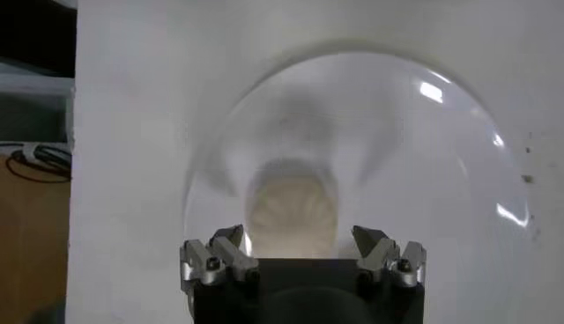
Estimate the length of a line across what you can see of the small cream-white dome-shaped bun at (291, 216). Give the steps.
Real size ≈ 8.3 cm
Edges: (249, 216), (337, 216)
Size in the image = 337 - 249 = 88 px
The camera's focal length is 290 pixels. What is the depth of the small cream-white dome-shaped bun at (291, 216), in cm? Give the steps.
Depth = focal length * real size / size in the image = 290 * 8.3 / 88 = 27.4 cm
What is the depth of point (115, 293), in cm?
26.2
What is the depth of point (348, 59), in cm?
25.4
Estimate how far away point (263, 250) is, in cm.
27.6
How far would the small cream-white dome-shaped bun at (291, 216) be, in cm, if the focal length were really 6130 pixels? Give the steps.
Depth = focal length * real size / size in the image = 6130 * 8.3 / 88 = 578.2 cm
